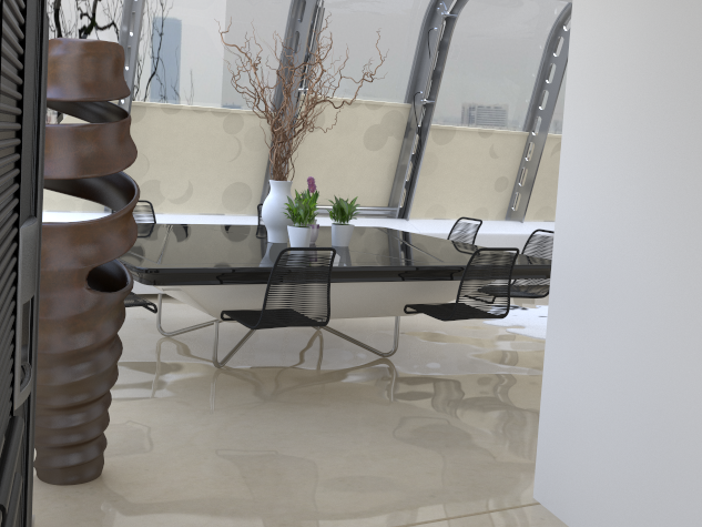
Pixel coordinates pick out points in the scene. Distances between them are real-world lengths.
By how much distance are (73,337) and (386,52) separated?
6312 millimetres

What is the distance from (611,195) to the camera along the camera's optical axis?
372 cm

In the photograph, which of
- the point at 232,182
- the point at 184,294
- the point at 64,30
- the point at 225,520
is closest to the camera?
the point at 225,520

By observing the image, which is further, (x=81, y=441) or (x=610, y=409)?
(x=81, y=441)

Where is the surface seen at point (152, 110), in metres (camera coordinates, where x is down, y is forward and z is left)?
(-1.36, 8.72, 1.76)

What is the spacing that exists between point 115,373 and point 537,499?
1882 millimetres

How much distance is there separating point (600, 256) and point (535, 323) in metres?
4.95

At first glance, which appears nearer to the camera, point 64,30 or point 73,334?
point 73,334

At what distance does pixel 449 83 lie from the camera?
10.1 m

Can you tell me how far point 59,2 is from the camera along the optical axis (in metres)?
8.04

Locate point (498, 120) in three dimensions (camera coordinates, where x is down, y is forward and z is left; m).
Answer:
(-1.56, 10.64, -1.61)

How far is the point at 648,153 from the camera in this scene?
3.49 m

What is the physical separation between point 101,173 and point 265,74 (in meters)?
5.44

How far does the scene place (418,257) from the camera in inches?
255

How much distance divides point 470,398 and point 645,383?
8.24 feet

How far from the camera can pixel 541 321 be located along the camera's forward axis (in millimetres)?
8790

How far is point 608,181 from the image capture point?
147 inches

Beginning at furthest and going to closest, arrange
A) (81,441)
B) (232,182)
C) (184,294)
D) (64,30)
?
(232,182) → (64,30) → (184,294) → (81,441)

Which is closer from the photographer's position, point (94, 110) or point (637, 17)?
point (637, 17)

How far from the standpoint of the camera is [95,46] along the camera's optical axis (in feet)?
12.8

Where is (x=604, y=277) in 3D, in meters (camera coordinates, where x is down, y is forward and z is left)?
(0.05, 3.75, -0.97)

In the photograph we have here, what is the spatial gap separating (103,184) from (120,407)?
1.51m

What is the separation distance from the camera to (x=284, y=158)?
684cm
